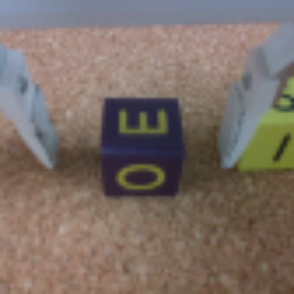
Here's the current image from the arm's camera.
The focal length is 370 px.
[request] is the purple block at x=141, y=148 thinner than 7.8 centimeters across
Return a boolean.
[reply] True
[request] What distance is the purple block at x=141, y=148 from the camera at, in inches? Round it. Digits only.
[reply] 6
